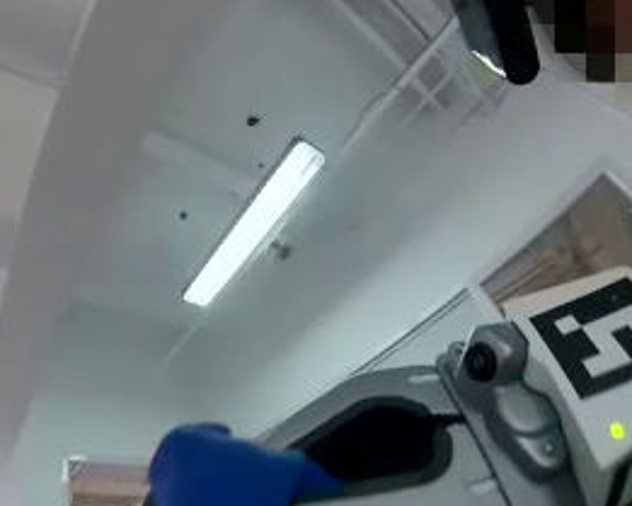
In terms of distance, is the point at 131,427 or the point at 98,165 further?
the point at 131,427

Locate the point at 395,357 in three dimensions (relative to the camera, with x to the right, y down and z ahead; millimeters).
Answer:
(509, 616, 2268)

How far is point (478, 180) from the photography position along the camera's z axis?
93.16 inches

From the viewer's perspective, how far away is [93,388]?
244.6 cm

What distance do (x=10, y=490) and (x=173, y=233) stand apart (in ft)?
7.536

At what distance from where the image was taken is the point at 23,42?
1506 mm

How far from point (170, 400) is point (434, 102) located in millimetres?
3173

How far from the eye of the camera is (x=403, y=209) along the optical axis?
8.746 ft

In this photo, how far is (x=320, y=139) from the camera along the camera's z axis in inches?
109.71

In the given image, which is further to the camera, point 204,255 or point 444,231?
point 204,255

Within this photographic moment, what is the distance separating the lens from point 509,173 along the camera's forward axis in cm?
224.6

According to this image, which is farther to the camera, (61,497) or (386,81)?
(386,81)

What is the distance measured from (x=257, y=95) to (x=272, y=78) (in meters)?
0.140

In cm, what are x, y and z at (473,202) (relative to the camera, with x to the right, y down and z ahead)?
(94.8, -32.4, 233.8)

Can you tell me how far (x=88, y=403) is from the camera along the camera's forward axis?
233.3 cm

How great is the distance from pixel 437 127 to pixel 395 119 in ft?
0.934

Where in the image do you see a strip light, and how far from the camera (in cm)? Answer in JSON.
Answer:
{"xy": [257, 219], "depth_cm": 202.7}

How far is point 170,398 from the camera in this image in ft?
9.646
